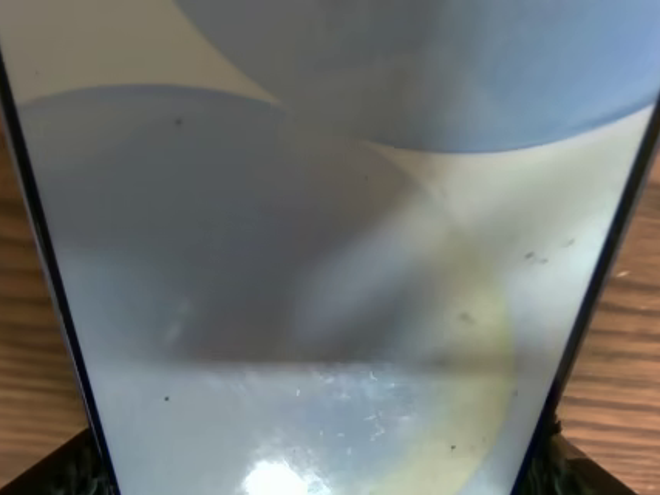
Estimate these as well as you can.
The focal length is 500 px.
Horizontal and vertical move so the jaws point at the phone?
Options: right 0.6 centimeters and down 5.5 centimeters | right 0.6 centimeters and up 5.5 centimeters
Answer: right 0.6 centimeters and up 5.5 centimeters
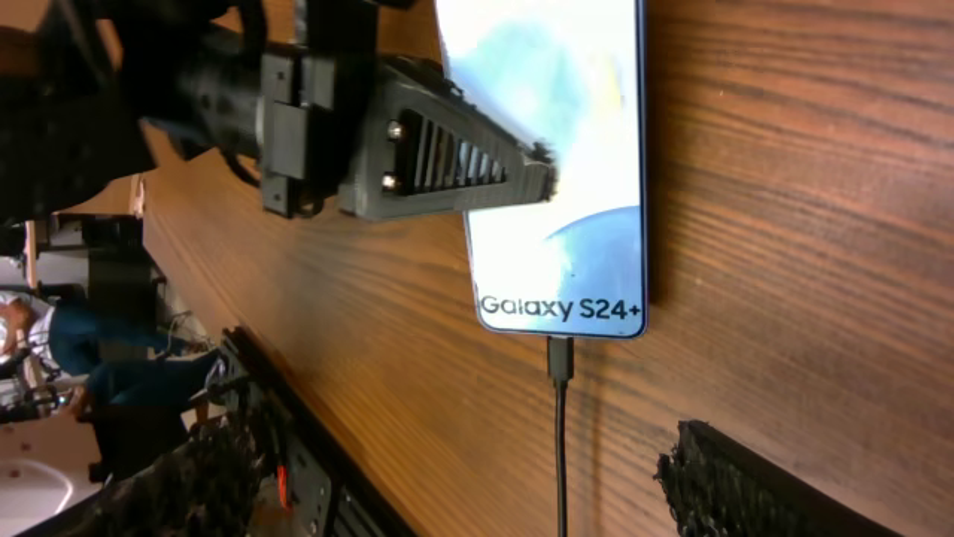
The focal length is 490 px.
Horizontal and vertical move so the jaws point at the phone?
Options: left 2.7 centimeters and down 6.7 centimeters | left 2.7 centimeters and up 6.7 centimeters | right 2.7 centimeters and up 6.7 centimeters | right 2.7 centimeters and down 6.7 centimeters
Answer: right 2.7 centimeters and up 6.7 centimeters
